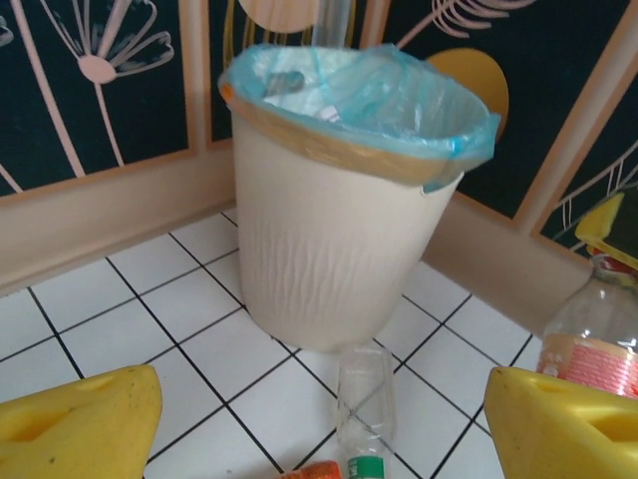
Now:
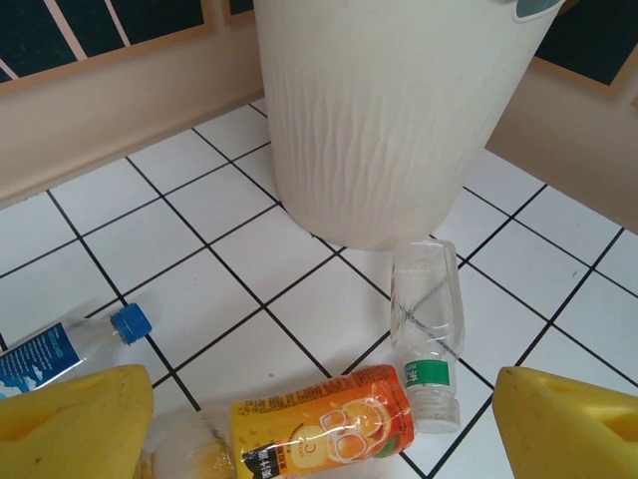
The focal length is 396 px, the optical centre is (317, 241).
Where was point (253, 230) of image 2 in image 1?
[219, 331]
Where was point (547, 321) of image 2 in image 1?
[470, 419]
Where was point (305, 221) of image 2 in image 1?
[266, 324]
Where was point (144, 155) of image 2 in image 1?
[123, 256]
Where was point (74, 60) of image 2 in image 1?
[73, 177]
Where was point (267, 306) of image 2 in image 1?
[229, 404]
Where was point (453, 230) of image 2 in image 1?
[393, 334]
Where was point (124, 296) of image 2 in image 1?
hidden
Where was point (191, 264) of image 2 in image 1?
[161, 363]
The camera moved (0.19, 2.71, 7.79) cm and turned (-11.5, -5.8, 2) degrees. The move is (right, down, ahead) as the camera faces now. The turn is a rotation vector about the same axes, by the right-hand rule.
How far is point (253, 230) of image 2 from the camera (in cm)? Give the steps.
Match in image 1: (219, 331)
Lens distortion: small
Without the rotation = (219, 331) rotated by (11.5, 5.8, -2) degrees = (264, 252)
Parallax in y = 252 - 230 = 22 px
Pixels from centre = 252 - 241 = 11 px
Depth = (focal length · move down - pixels from centre · move ahead) / parallax = (396 · 2.71 - 11 · 7.79) / 22 = (1073.16 - 85.69) / 22 = 987.47 / 22 = 44.9 cm
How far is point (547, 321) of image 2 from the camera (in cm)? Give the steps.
Match in image 1: (470, 419)
Lens distortion: small
Without the rotation = (470, 419) rotated by (11.5, 5.8, -2) degrees = (511, 330)
Parallax in x = 511 - 547 = -36 px
Pixels from centre = 511 - 317 = 194 px
Depth = (focal length · move right - pixels from centre · move ahead) / parallax = (396 · 0.19 - 194 · 7.79) / (-36) = (75.24 - 1511.26) / (-36) = -1436.02 / (-36) = 39.9 cm
